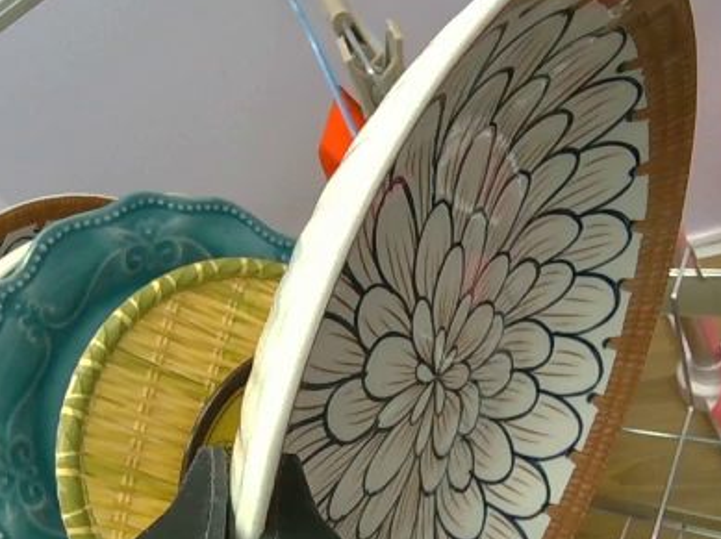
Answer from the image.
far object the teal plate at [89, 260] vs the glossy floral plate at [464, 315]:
the teal plate
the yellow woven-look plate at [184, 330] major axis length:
13.0 cm
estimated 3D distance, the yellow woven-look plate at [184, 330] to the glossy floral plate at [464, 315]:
14.6 cm
